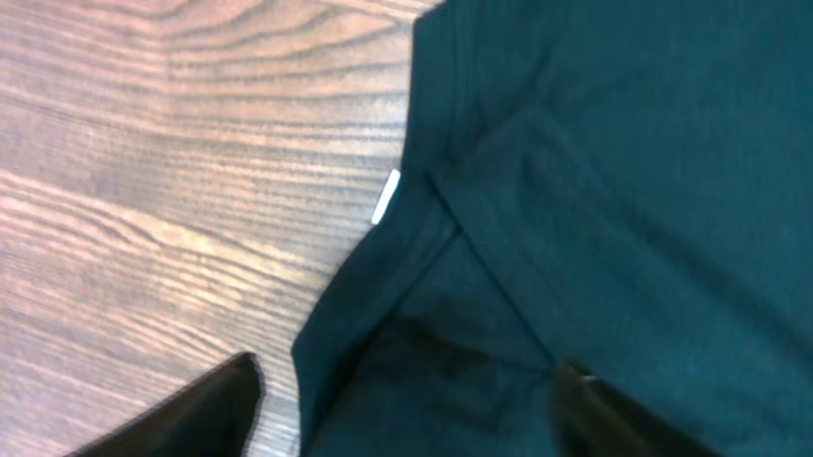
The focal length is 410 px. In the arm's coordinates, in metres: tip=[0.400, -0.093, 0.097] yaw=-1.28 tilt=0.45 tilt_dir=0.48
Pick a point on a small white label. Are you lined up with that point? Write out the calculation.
Small white label: pixel (385, 197)
Spot straight below the gripper: (424, 297)
Gap right in the picture ≈ -0.019 m
Gap up in the picture ≈ 0.047 m
Picture right, in the arm's axes = (cos(yaw), sin(yaw)) = (cos(-1.28), sin(-1.28)) = (0.287, -0.958)
Picture up, in the arm's axes = (-sin(yaw), cos(yaw)) = (0.958, 0.287)
Move = gap right · picture right + gap up · picture up = -0.019 · (0.287, -0.958) + 0.047 · (0.958, 0.287) = (0.040, 0.032) m
New position = tip + move = (0.400, -0.093) + (0.040, 0.032) = (0.440, -0.061) m
Distance to move = √(0.040² + 0.032²) = 0.051 m
Lined up (within 0.02 m)? 0.051 ≥ 0.02, so no
